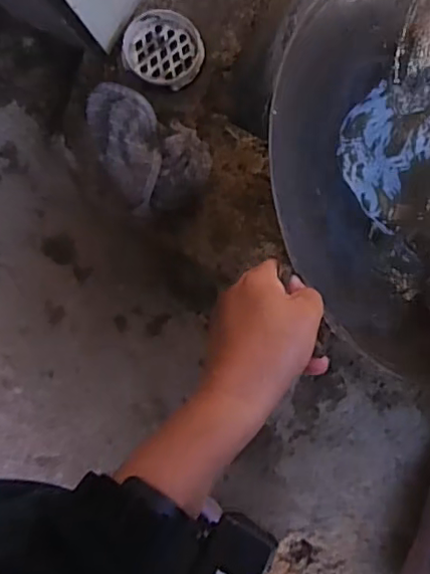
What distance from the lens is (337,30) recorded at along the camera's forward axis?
0.437m

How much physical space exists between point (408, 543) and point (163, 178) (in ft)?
1.537

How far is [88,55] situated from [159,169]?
0.495 ft

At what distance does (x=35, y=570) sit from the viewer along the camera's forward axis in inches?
12.83

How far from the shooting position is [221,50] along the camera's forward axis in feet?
1.732

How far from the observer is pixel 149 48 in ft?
1.710

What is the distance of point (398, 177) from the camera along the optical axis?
53.1cm

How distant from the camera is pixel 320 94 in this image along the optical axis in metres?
0.462

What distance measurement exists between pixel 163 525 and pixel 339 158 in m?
0.331

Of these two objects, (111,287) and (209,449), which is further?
(111,287)

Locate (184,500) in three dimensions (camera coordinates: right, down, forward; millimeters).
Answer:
(-12, 100, 326)

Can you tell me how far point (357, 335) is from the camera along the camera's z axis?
1.449 feet

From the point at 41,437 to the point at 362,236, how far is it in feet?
1.282

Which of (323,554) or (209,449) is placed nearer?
(209,449)

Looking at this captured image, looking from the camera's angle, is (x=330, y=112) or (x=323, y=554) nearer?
(x=330, y=112)

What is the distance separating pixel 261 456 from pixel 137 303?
20.9 cm

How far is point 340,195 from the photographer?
503 millimetres

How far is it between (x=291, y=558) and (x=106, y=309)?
0.327m

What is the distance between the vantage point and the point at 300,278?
1.336 feet

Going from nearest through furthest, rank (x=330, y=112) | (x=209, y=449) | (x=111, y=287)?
(x=209, y=449) < (x=330, y=112) < (x=111, y=287)

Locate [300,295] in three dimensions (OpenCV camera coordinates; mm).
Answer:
(57, 2, 371)

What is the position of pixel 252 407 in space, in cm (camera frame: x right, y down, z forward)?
(2.3, 6.1, 33.6)

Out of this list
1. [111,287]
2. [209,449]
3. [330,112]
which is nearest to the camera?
[209,449]
